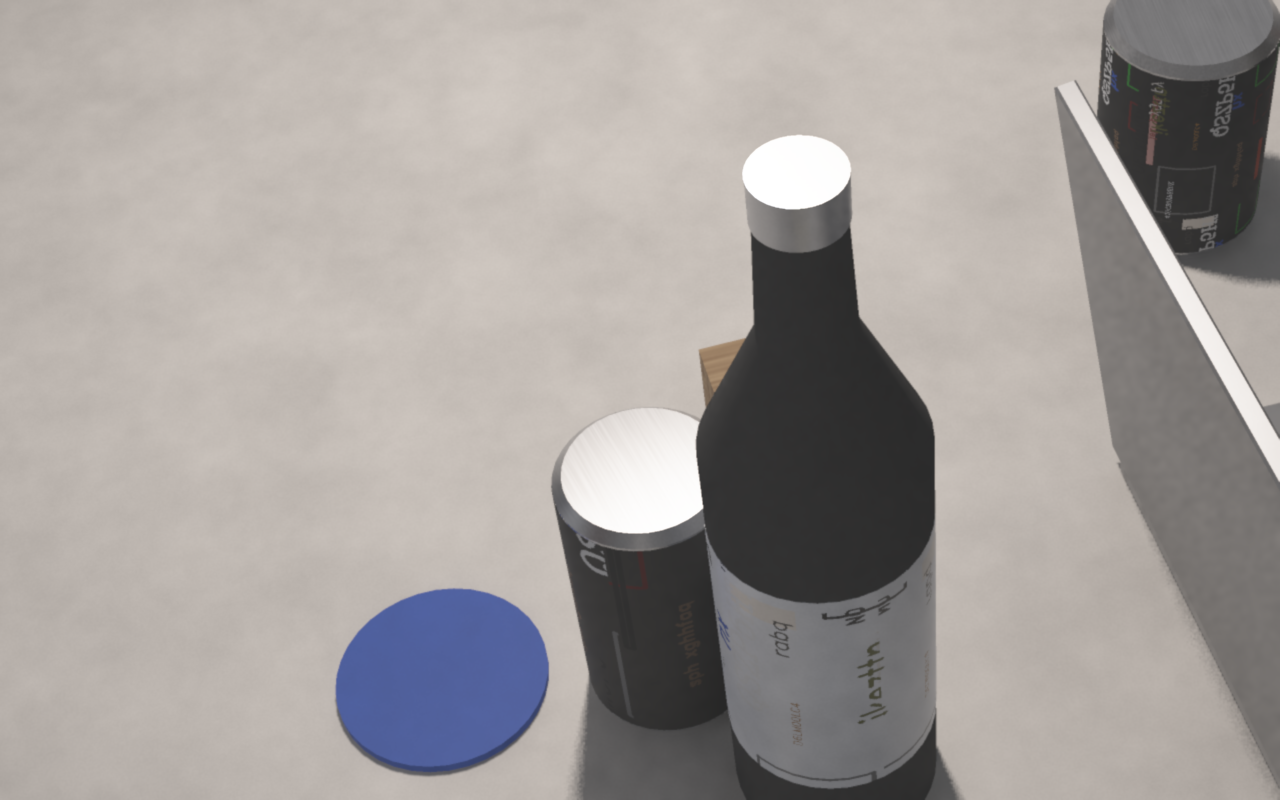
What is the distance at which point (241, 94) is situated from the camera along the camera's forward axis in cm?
114.6

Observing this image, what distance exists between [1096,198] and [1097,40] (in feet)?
1.20

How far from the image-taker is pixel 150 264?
1.07m

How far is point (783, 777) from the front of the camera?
2.608 ft

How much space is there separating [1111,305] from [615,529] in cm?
20.0

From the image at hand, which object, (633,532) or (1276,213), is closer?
(633,532)

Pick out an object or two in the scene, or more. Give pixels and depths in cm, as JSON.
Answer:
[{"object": "bottle", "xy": [819, 512], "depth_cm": 68.0}]

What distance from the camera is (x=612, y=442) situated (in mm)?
801

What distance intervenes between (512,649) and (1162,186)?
348 millimetres

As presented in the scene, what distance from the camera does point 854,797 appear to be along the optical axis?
0.80 meters

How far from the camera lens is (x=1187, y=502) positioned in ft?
2.62

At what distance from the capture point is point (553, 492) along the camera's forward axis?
79.2 cm

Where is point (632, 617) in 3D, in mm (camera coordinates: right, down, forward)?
(-3, 78, 803)

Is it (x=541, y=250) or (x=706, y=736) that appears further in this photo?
(x=541, y=250)

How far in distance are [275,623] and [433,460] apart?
10.2 centimetres

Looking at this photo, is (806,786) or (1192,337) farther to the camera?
(806,786)

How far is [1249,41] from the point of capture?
92.8 cm

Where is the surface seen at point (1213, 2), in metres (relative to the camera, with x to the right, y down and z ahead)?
(0.244, -0.169, 0.947)
